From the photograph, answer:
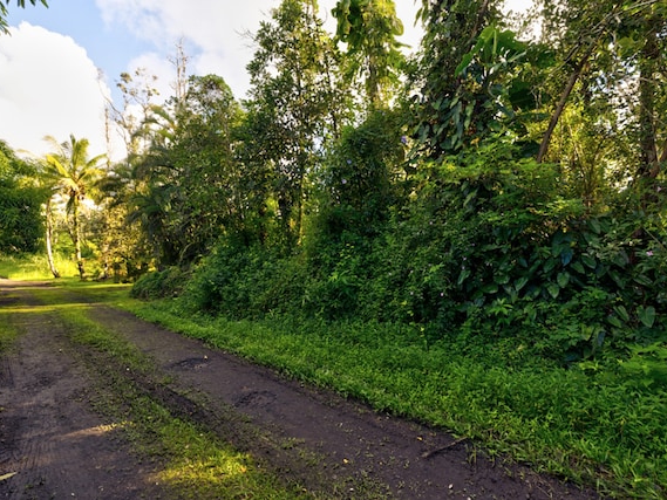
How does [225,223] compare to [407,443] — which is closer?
[407,443]

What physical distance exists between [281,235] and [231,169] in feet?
8.32

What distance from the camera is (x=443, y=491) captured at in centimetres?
208

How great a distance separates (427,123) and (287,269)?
3929 millimetres

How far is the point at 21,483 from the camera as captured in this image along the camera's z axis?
2.31 m

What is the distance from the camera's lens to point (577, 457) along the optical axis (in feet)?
7.35

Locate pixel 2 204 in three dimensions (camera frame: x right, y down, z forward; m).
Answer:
(-13.00, -1.80, 14.27)

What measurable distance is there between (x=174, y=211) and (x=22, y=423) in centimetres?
1143

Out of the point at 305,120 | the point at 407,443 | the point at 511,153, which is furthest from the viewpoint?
the point at 305,120

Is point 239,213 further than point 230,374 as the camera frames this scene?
Yes

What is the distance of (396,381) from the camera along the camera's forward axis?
3.52 metres

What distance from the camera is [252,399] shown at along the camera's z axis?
136 inches

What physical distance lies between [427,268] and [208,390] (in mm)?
3082

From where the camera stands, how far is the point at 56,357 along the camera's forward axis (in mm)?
5294

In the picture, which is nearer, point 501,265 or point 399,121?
point 501,265

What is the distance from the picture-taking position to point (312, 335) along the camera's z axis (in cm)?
552

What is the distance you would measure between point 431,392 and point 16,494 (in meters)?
3.02

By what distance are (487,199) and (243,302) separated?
547cm

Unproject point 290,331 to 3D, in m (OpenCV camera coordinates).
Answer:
(-0.72, 1.37, 5.93)

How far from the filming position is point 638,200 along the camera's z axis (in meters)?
3.75

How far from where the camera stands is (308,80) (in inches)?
351

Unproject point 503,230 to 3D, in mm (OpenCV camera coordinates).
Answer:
(2109, -247, 4326)

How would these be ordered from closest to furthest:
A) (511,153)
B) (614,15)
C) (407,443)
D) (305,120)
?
(407,443) < (614,15) < (511,153) < (305,120)
